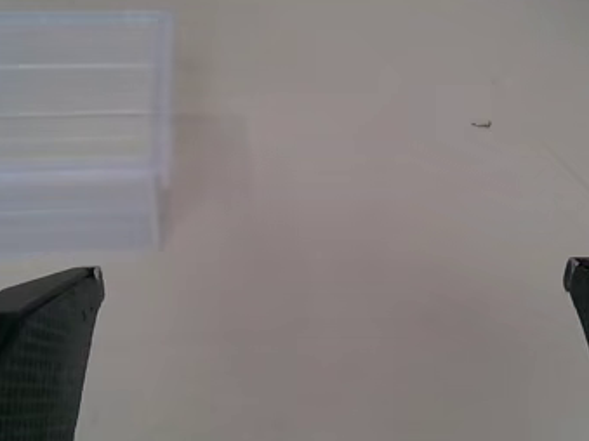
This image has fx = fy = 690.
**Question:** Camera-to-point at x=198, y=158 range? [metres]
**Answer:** 0.291 m

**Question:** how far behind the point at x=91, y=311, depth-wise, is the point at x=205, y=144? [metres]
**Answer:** 0.197 m

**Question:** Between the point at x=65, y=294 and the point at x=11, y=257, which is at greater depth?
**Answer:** the point at x=11, y=257

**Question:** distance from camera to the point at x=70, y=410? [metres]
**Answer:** 0.088 m

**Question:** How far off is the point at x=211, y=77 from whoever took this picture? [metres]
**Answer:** 0.331 m

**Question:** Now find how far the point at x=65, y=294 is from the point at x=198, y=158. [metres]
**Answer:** 0.205 m

